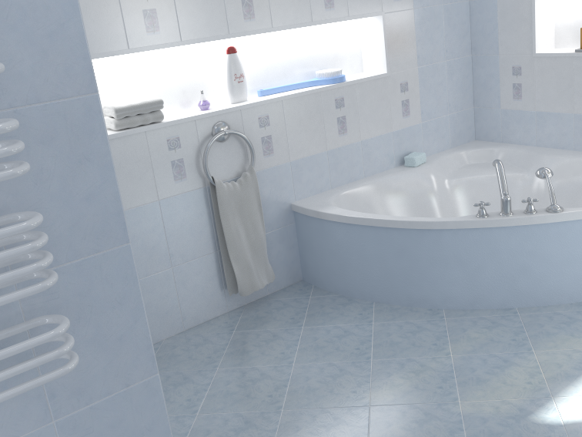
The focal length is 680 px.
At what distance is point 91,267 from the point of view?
1.50 meters

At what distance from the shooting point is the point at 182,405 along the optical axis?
8.96ft

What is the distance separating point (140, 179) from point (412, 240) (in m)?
1.27

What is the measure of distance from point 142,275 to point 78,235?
5.70ft

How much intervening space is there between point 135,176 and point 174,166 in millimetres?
192

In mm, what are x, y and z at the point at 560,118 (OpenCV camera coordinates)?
(1578, -586, 3916)

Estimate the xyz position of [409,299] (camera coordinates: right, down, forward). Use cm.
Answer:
(57, 39, 326)

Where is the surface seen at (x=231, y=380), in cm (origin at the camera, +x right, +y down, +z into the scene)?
(-25, 67, 286)

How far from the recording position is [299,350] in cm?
302

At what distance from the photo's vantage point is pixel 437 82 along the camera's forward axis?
4.15 m

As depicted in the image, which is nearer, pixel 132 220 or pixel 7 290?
pixel 7 290

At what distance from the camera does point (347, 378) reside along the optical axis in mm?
2750

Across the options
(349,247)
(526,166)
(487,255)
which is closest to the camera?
(487,255)

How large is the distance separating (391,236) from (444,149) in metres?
1.31

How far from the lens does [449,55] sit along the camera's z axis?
4.17 m

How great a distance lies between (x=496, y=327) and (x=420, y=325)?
334 mm

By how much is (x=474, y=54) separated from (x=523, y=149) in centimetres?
69

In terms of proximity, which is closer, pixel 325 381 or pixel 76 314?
pixel 76 314

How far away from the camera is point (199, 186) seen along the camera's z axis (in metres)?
3.27

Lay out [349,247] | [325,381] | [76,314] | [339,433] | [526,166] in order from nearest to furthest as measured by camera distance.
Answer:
[76,314], [339,433], [325,381], [349,247], [526,166]

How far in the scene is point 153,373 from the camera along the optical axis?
163cm

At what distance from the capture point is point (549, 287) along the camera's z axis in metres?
3.07
